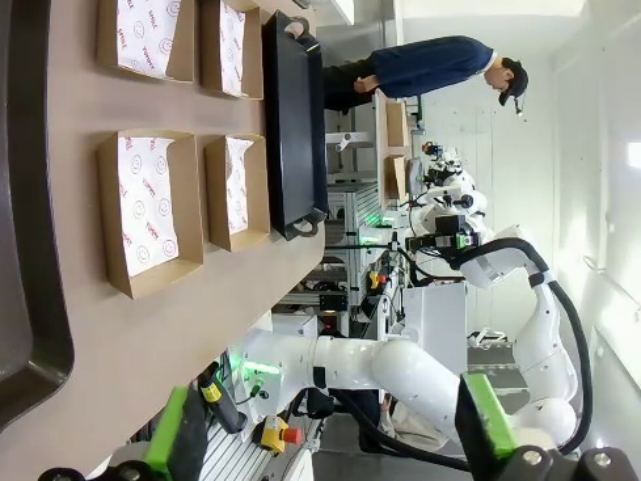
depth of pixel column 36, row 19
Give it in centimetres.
26.2 cm
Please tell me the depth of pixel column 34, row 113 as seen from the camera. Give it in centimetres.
27.4 cm
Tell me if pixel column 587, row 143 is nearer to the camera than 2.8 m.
Nope
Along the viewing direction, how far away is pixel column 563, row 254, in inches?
168.5 in
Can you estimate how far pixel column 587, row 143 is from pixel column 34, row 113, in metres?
4.234 m
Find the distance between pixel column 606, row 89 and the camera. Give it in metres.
3.158 m
